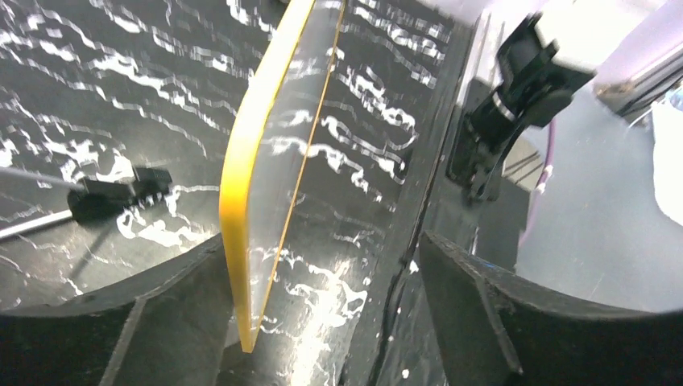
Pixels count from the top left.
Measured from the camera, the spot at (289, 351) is 27.4cm away.
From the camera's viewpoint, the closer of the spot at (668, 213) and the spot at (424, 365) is the spot at (424, 365).
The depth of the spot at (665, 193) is 54.2cm.
